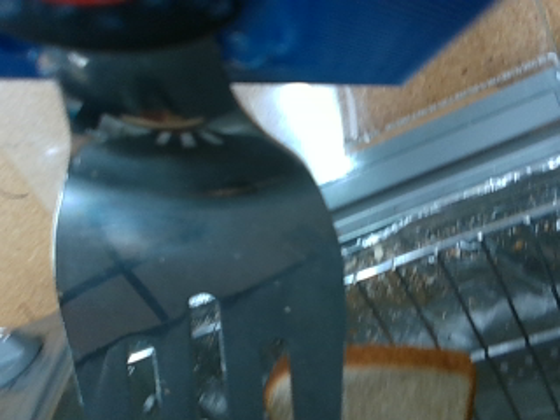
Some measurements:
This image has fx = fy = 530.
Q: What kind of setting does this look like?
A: It looks like an open toaster oven with a wire rack, on a tan speckled surface.
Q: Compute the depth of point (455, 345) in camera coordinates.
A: 32 cm
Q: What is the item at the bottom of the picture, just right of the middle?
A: It looks like a slice of bread with a brown crust.
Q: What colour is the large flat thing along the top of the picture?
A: Blue
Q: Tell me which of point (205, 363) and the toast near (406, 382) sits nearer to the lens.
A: the toast near (406, 382)
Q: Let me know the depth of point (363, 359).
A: 24 cm
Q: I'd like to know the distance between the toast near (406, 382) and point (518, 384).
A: 10 cm
